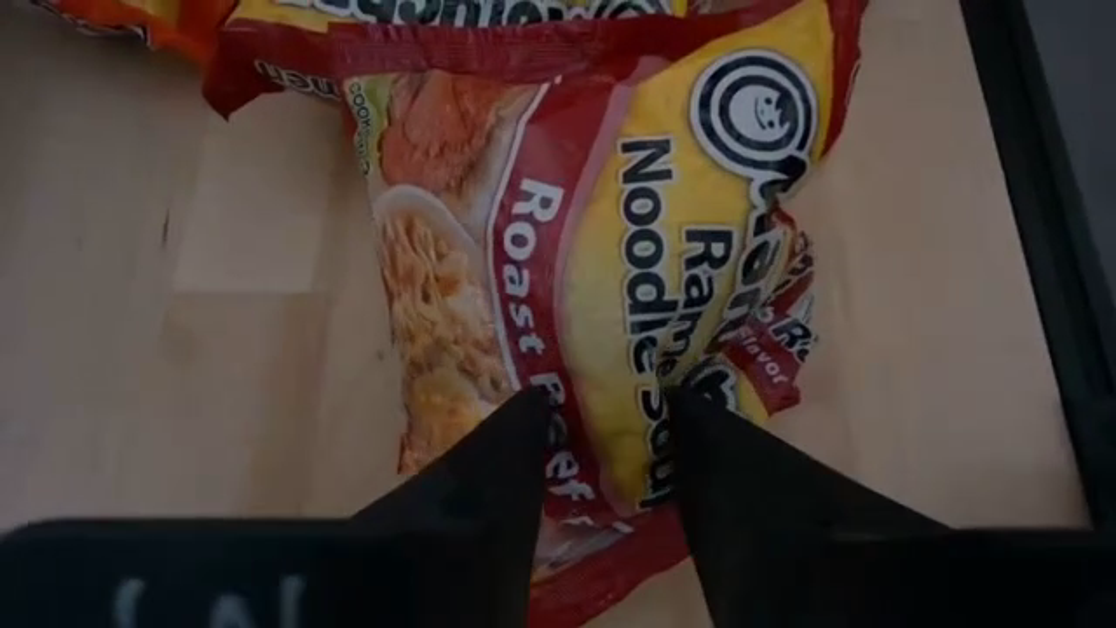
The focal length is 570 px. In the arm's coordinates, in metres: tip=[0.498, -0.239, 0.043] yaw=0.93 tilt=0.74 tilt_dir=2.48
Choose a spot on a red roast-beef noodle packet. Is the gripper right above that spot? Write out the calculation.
Red roast-beef noodle packet: at (593, 227)
Where the gripper would land: (614, 417)
Error right in the picture ≈ -0.006 m
Error up in the picture ≈ 0.024 m
Picture right, in the arm's axes = (cos(yaw), sin(yaw)) = (cos(0.93), sin(0.93)) = (0.598, 0.802)
Picture up, in the arm's axes = (-sin(yaw), cos(yaw)) = (-0.802, 0.598)
Move = error right · picture right + error up · picture up = -0.006 · (0.598, 0.802) + 0.024 · (-0.802, 0.598) = (-0.023, 0.010) m
New position = tip + move = (0.498, -0.239) + (-0.023, 0.010) = (0.475, -0.229) m
Distance to move = √((-0.023)² + 0.010²) = 0.025 m
Lined up (within 0.02 m)? 0.025 ≥ 0.02, so no
